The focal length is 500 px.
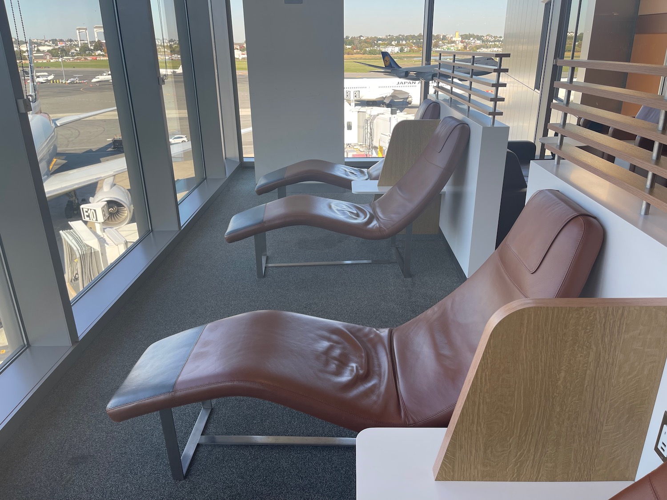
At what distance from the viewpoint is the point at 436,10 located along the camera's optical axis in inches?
217

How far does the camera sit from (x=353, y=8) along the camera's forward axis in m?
5.54

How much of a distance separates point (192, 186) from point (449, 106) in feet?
8.70

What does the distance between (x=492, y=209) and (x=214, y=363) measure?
1.89 m

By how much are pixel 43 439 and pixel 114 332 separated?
80cm

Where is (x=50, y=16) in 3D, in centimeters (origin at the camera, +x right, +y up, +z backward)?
(-148, 122, -260)

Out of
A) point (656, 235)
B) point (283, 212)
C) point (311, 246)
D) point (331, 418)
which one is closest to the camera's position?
point (656, 235)

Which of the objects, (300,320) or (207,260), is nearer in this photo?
(300,320)

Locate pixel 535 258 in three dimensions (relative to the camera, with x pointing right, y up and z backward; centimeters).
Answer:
(59, -2, -145)

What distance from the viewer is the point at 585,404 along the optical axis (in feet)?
3.41

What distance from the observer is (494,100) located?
2637mm

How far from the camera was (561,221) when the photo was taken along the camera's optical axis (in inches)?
54.1

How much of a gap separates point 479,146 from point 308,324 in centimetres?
149

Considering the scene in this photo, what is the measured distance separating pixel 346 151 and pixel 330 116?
1.00 meters

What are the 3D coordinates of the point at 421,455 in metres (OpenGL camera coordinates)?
(0.20, -0.46, -1.10)

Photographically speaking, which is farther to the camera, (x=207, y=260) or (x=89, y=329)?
(x=207, y=260)

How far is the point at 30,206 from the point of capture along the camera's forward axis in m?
2.08

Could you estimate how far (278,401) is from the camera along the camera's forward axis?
1.50 m

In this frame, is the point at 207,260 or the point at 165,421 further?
the point at 207,260

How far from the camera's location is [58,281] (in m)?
2.21

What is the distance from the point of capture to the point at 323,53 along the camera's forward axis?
4887mm

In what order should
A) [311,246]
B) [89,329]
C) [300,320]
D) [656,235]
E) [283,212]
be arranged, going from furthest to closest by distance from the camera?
[311,246] → [283,212] → [89,329] → [300,320] → [656,235]

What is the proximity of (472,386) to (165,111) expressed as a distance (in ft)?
11.0
